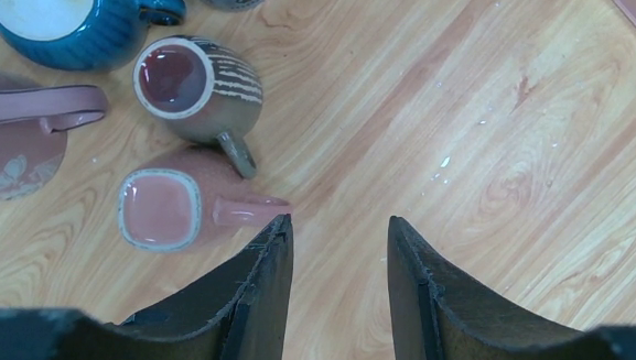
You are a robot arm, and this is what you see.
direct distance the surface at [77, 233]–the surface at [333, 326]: 0.19 meters
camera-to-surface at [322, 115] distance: 0.33 meters
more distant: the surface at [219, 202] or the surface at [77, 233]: the surface at [77, 233]
